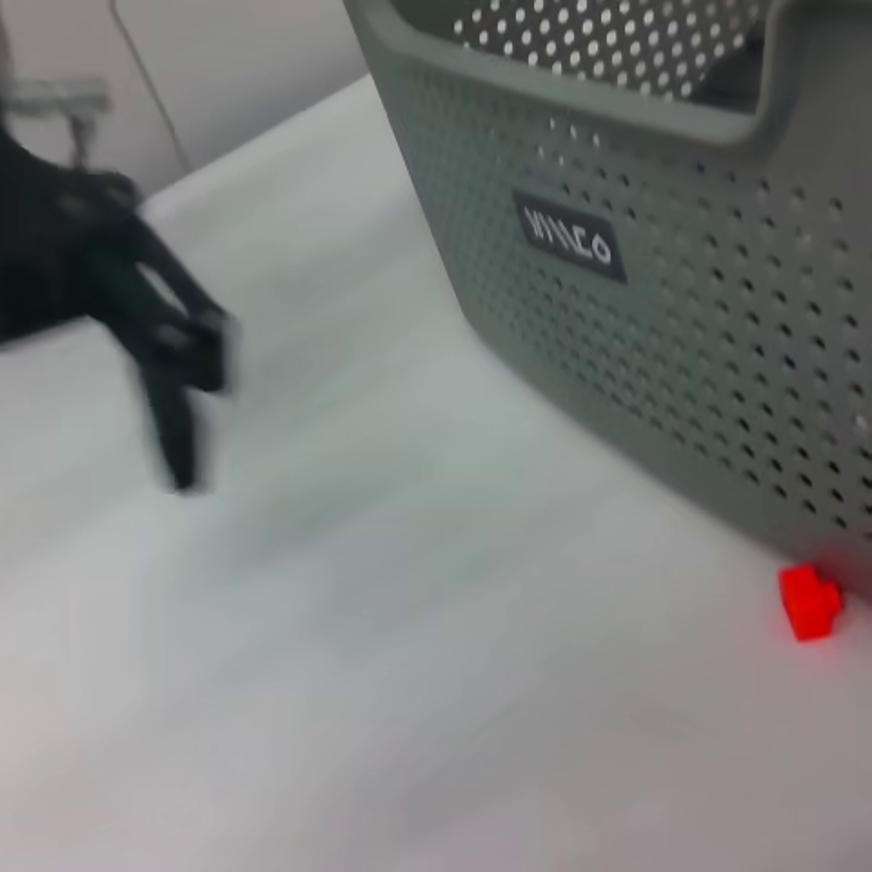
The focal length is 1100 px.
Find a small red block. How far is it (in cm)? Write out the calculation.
Position in the image: (812, 600)
Opposite edges: (804, 565), (821, 636)
Apparent span = sqrt((821 - 804)^2 + (636 - 565)^2) = 73 px
Real span ≈ 2.1 cm
Depth = focal length * real span / apparent span = 1100 * 2.1 / 73 = 31.6 cm
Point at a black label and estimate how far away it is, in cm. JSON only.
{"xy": [571, 235], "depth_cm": 34.0}
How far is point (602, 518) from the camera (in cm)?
39.3
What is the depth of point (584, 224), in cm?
32.9
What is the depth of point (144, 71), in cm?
82.9
